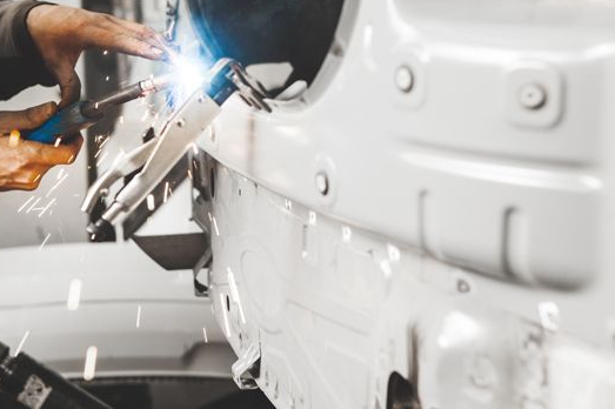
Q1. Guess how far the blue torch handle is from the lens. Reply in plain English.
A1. I'd estimate 105.2 cm.

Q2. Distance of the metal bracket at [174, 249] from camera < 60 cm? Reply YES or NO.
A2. NO.

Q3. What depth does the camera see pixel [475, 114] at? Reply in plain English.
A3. Depth: 70.6 cm.

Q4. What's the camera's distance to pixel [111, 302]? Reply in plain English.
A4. Close to 155.7 cm.

